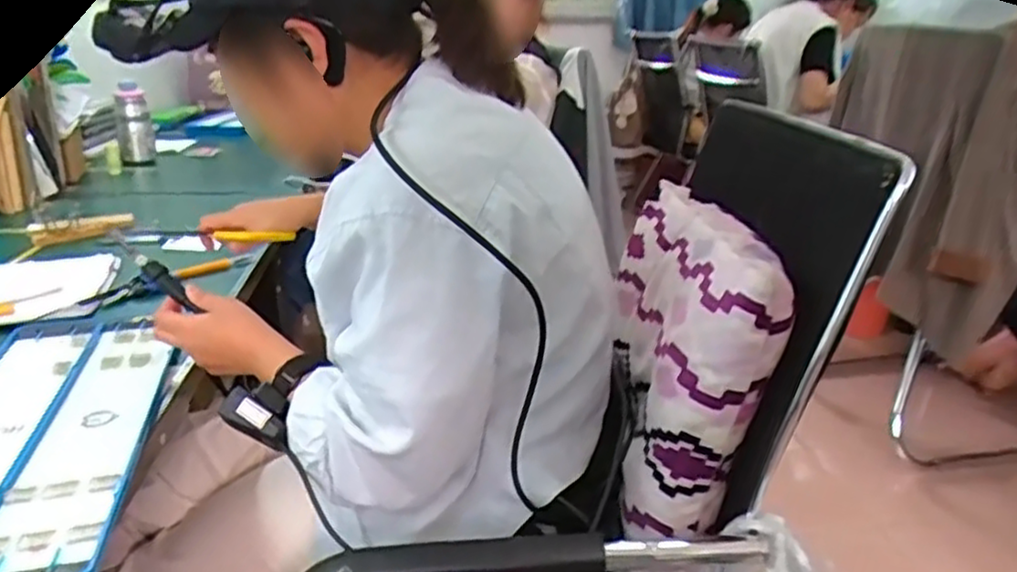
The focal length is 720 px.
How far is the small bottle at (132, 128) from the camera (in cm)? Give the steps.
Endpoints: (130, 80), (137, 166)
True size ≈ 19.9 cm
Size in pixels = √((137 − 130)² + (166 − 80)²) = 86 px
Distance = focal length × true size / size in pixels = 720 × 19.9 / 86 = 166.6 cm
